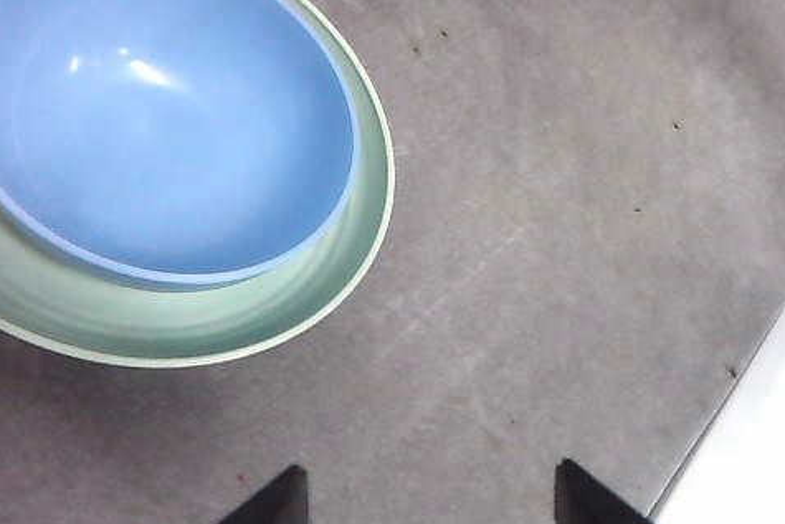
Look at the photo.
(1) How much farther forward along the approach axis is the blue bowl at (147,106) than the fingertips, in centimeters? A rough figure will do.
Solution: 23 centimeters forward.
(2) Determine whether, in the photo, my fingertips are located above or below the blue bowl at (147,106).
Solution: In the photo, the fingertips are below the blue bowl at (147,106).
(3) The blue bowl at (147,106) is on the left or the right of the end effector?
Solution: The blue bowl at (147,106)? left.
